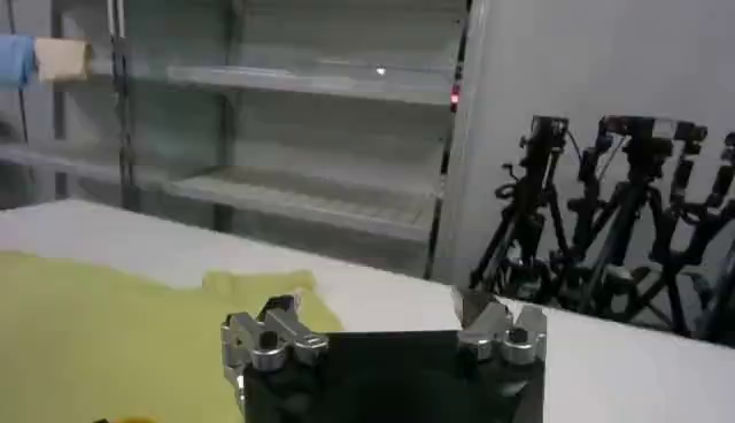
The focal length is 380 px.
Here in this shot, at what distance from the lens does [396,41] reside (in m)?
1.327

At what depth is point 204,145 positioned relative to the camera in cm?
143.8

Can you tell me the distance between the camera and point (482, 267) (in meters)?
1.351

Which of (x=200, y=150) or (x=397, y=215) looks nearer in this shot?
(x=397, y=215)

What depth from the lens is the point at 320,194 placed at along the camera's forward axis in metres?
1.276

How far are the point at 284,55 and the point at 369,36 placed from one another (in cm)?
34.1

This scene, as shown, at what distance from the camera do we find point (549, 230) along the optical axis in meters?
1.318

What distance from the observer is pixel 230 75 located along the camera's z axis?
1093mm

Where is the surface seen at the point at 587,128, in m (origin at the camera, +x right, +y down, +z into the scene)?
(0.772, -0.325, 1.353)

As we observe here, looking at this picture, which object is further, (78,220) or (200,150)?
(200,150)

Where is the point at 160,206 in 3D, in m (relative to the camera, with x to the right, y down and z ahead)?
(-0.716, -0.043, 1.279)

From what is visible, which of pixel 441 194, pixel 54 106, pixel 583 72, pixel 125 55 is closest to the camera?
pixel 441 194

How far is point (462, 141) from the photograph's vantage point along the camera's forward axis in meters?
1.299

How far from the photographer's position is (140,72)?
3.681 ft

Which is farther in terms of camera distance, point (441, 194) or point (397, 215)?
point (397, 215)

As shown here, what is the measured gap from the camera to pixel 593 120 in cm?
135.1

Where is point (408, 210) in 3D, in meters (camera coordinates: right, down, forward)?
(0.113, -0.025, 1.190)

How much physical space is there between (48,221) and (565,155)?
1.490 metres

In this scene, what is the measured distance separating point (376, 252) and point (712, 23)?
4.376ft

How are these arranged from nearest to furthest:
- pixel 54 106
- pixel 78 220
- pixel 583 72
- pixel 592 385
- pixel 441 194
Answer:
pixel 592 385
pixel 78 220
pixel 441 194
pixel 583 72
pixel 54 106

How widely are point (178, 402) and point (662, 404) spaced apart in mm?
442

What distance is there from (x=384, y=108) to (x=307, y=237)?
579 mm

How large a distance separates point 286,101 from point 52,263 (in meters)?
1.087
